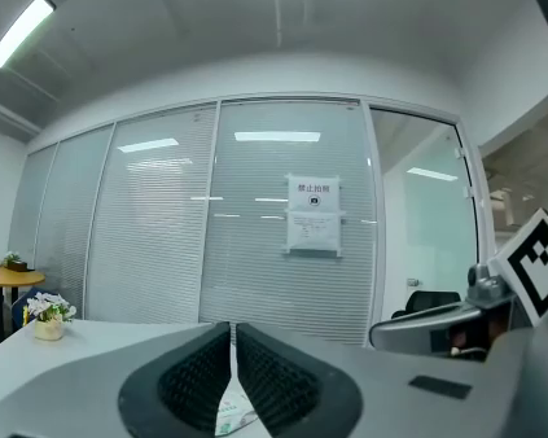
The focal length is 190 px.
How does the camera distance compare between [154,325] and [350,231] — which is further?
[350,231]

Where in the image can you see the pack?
(232, 410)

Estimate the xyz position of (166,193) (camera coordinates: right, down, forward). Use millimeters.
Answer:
(-801, -198, 1320)

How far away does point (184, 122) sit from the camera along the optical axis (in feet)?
4.742

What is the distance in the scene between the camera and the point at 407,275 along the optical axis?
4.657 feet

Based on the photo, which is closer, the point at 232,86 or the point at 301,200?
the point at 301,200

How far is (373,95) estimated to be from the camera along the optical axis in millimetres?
1445

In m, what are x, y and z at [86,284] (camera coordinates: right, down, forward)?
(-1.646, 0.598, 1.196)

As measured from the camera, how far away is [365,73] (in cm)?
149.7

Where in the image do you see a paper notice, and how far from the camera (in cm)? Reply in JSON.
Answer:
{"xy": [314, 205], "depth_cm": 127.2}

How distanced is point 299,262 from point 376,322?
0.630 metres

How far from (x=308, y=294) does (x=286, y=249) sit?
12.29 inches

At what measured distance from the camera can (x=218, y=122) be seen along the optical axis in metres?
1.407

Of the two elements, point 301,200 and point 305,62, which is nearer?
point 301,200

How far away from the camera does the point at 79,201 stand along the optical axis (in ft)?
4.442

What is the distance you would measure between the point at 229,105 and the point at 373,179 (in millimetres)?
1218

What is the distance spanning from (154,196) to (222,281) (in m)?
0.842

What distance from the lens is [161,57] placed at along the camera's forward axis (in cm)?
166.7

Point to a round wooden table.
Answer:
(1, 275)

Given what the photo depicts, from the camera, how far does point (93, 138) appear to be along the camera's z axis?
4.931 ft
